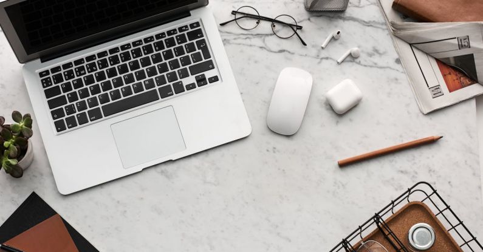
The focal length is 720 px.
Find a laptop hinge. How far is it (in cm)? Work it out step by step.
Location: (114, 36)
Endpoints: (40, 61), (189, 13)
Size in pixels = sqrt((189 - 40)**2 + (61 - 13)**2) = 157 px
True size ~ 25.7 cm
Depth = focal length * true size / size in pixels = 720 * 25.7 / 157 = 117.9 cm
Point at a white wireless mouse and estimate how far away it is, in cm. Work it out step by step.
Location: (289, 101)
Endpoints: (279, 133), (299, 68)
Size in pixels = sqrt((299 - 279)**2 + (133 - 68)**2) = 68 px
True size ~ 11.0 cm
Depth = focal length * true size / size in pixels = 720 * 11.0 / 68 = 116.5 cm
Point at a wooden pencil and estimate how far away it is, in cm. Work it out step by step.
Location: (388, 150)
Endpoints: (338, 163), (441, 136)
Size in pixels = sqrt((441 - 338)**2 + (163 - 136)**2) = 106 px
True size ~ 17.4 cm
Depth = focal length * true size / size in pixels = 720 * 17.4 / 106 = 118.2 cm
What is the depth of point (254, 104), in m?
1.197
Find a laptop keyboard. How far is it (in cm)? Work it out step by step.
Location: (128, 76)
Endpoints: (47, 102), (209, 50)
Size in pixels = sqrt((209 - 47)**2 + (102 - 50)**2) = 170 px
True size ~ 27.8 cm
Depth = focal length * true size / size in pixels = 720 * 27.8 / 170 = 117.7 cm
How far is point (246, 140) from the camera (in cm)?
118.6
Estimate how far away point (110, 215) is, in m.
1.176
